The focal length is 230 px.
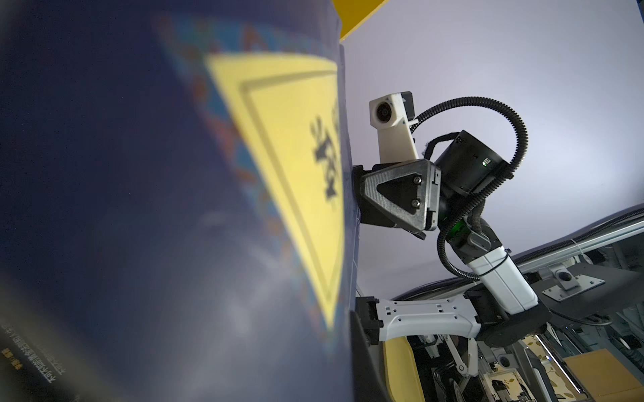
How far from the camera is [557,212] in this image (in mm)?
643

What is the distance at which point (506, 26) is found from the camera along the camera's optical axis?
0.538 meters

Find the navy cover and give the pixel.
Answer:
[139,208]

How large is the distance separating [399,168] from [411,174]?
14 millimetres

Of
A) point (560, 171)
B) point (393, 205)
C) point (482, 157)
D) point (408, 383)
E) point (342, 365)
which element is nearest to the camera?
point (342, 365)

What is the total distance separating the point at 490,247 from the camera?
319 mm

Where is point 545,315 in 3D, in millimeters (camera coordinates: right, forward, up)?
(371, 383, -187)

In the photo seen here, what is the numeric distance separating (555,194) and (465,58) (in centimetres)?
43.6

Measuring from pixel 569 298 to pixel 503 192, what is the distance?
0.992ft

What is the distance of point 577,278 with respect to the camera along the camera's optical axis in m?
0.620

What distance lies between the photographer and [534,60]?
55.1 centimetres

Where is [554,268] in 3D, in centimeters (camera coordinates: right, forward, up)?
(66.0, 65.3, -19.2)

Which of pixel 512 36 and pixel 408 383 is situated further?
pixel 408 383

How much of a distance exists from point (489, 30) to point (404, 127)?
0.529 metres

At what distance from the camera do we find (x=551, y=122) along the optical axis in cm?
58.3

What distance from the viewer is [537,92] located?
0.570 meters

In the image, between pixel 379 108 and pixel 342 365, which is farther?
pixel 379 108

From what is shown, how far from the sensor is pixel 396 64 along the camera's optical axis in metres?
0.592
